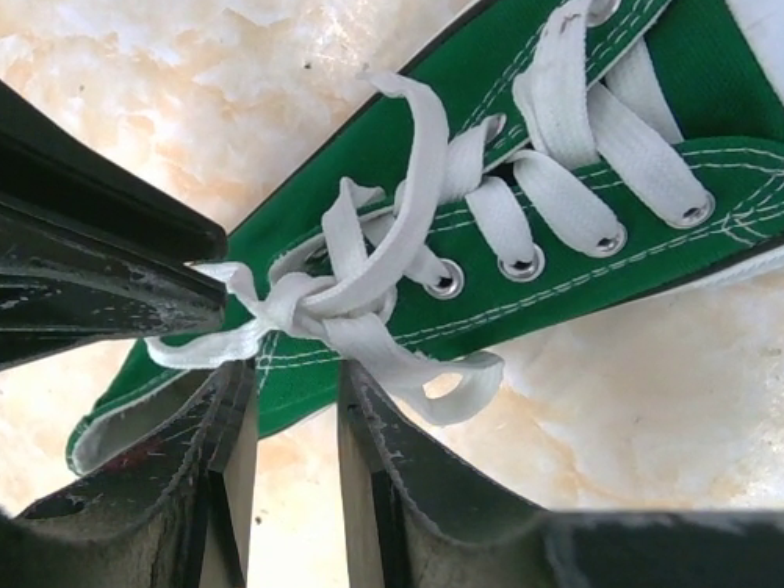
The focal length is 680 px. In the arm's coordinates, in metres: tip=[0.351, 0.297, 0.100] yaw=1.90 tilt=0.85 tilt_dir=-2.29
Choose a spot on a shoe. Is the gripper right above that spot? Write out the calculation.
Shoe: at (689, 100)
Going straight down, the gripper lands at: (332, 351)
Gap right in the image ≈ 0.072 m
Gap up in the image ≈ 0.058 m
Image right, in the arm's axes = (cos(yaw), sin(yaw)) = (cos(1.90), sin(1.90)) = (-0.323, 0.946)
Image up, in the arm's axes = (-sin(yaw), cos(yaw)) = (-0.946, -0.323)
Move = gap right · image right + gap up · image up = 0.072 · (-0.323, 0.946) + 0.058 · (-0.946, -0.323) = (-0.078, 0.049) m
New position = tip + move = (0.351, 0.297) + (-0.078, 0.049) = (0.273, 0.346) m
Distance to move = √((-0.078)² + 0.049²) = 0.092 m
Lined up (within 0.02 m)? 0.092 ≥ 0.02, so no
